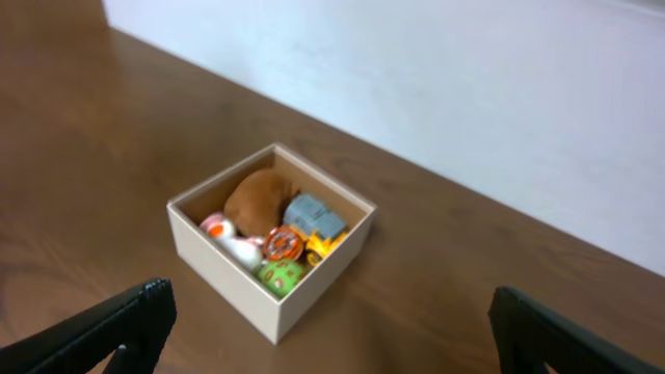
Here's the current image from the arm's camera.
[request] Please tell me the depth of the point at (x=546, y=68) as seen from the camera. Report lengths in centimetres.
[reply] Depth: 50.6 centimetres.
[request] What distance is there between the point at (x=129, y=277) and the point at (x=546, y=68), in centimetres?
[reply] About 66.1 centimetres apart.
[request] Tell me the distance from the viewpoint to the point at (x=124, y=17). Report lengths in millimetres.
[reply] The point at (x=124, y=17) sits about 897 millimetres away.
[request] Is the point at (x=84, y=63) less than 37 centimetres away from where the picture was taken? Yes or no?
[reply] no
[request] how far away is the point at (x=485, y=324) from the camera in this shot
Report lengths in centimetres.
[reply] Somewhere near 46.6 centimetres.
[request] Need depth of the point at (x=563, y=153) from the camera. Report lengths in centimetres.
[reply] Somewhere near 56.0 centimetres.
